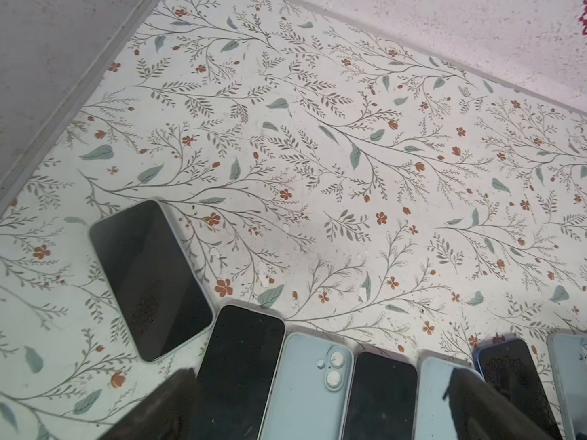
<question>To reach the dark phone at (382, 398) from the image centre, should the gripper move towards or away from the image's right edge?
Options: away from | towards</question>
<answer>towards</answer>
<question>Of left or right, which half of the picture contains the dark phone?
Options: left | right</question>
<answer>right</answer>
